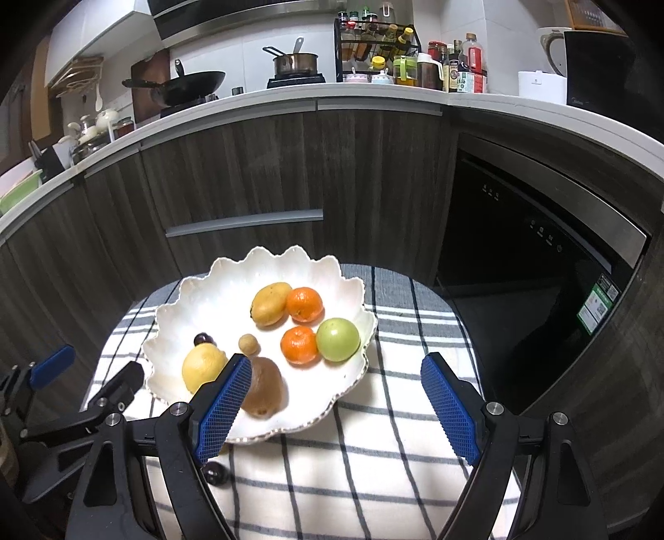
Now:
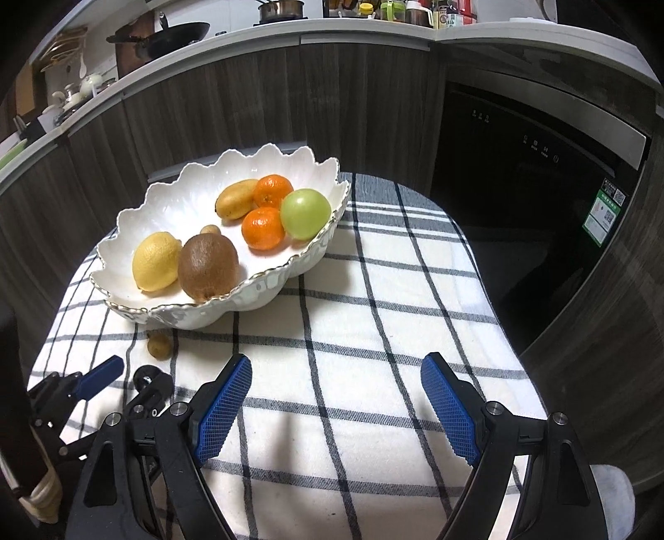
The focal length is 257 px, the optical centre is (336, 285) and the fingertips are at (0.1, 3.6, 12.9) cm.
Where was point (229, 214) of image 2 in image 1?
[264, 322]
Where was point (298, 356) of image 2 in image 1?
[334, 456]
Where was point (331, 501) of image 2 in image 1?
out of view
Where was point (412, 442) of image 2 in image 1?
[416, 513]
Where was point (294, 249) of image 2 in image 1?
[326, 366]
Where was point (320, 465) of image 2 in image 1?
[352, 529]
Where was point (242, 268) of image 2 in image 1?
[285, 385]
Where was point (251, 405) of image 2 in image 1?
[301, 491]
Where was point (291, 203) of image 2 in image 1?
[327, 334]
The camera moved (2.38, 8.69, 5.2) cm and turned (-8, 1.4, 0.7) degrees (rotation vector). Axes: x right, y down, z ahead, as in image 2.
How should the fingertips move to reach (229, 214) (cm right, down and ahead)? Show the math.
In image 1: (264, 322)
Lens distortion: too large to triangulate
Depth by eye ≈ 27.3 cm
Right of the camera ≈ -12.5 cm
Down from the camera ≈ -8.4 cm
From the fingertips = (right, down, depth) - fingertips = (-12.5, -8.4, 27.3) - (0.1, 3.6, 12.9) = (-12.6, -12.0, 14.4) cm
Would closing now pinch that exact spot? no
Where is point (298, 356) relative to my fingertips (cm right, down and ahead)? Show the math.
In image 1: (334, 456)
Lens distortion: too large to triangulate
Depth by eye ≈ 18.5 cm
Right of the camera ≈ -2.8 cm
Down from the camera ≈ 5.3 cm
From the fingertips = (right, down, depth) - fingertips = (-2.8, 5.3, 18.5) - (0.1, 3.6, 12.9) = (-2.9, 1.7, 5.6) cm
Would closing now pinch that exact spot? no
